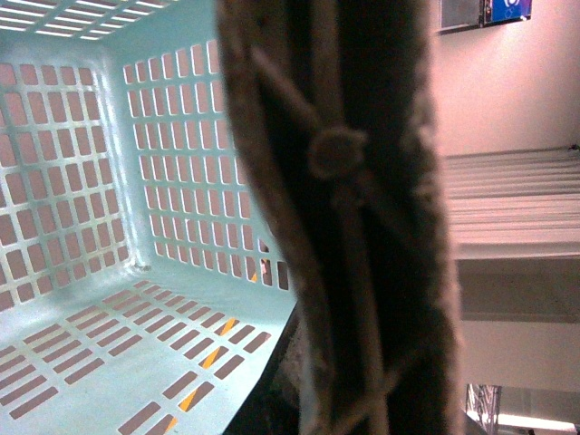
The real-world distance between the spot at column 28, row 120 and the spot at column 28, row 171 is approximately 36 mm.
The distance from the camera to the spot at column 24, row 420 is 213 mm.
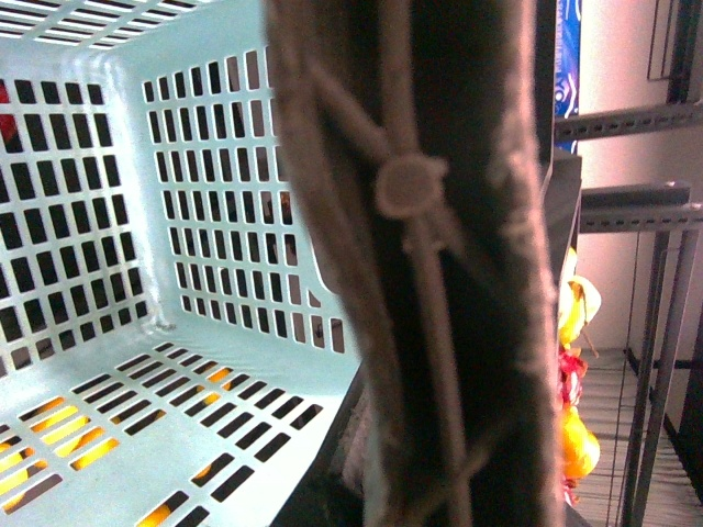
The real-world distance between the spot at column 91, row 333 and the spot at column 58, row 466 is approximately 101 mm.
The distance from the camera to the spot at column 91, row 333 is 312 mm.
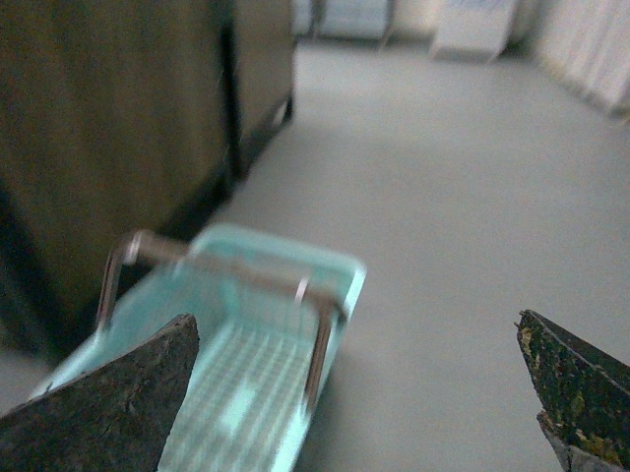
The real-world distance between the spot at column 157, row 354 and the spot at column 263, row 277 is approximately 334 mm.
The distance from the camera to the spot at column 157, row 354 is 84 mm.
